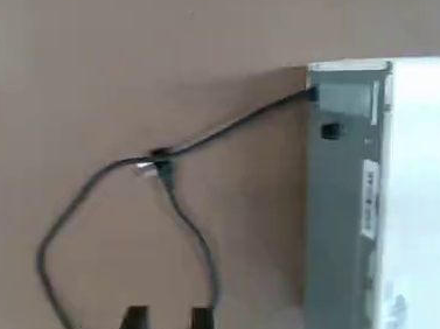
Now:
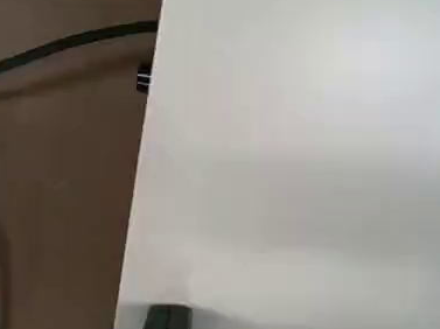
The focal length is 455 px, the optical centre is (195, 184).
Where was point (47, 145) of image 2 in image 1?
[231, 172]
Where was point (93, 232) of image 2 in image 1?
[267, 219]
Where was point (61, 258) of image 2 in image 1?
[249, 239]
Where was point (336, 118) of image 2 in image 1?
out of view
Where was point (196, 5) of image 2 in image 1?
[406, 119]
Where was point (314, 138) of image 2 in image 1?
out of view
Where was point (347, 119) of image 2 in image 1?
out of view
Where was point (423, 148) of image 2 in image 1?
out of view
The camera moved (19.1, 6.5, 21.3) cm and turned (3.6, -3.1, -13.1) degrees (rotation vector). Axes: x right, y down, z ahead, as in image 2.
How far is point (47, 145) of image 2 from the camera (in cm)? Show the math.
Match in image 1: (231, 172)
Lens distortion: small
With the camera's turn undone = (231, 172) rotated by (-3.6, 3.1, 13.1) degrees = (254, 212)
Shift in x = 254 − 47 = 207 px
Pixels from centre = 254 − 195 = 59 px
Depth = (focal length × move right − pixels from centre × move ahead) / shift = (455 × 19.1 − 59 × 21.3) / 207 = (8690.5 − 1256.7) / 207 = 7433.8 / 207 = 35.9 cm
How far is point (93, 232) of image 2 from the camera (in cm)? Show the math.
Match in image 1: (267, 219)
Lens distortion: small
With the camera's turn undone = (267, 219) rotated by (-3.6, 3.1, 13.1) degrees = (280, 267)
Shift in x = 280 − 93 = 187 px
Pixels from centre = 280 − 195 = 85 px
Depth = (focal length × move right − pixels from centre × move ahead) / shift = (455 × 19.1 − 85 × 21.3) / 187 = (8690.5 − 1810.5) / 187 = 6880 / 187 = 36.8 cm
